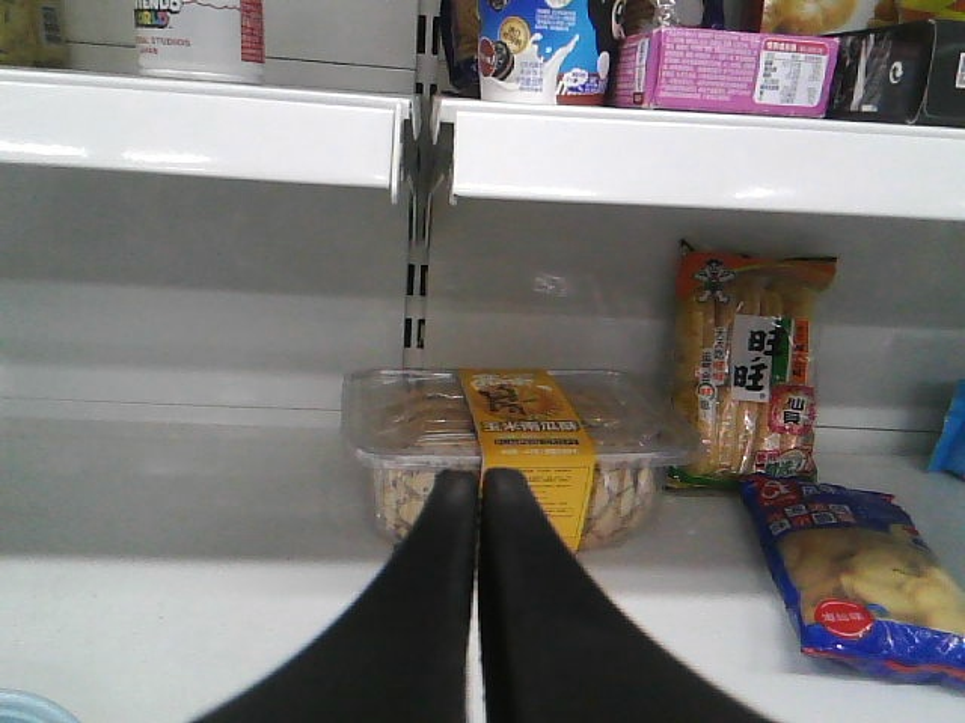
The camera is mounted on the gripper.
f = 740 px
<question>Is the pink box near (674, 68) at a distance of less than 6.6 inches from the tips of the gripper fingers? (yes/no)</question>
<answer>No.</answer>
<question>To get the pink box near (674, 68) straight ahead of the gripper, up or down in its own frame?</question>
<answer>Up.</answer>
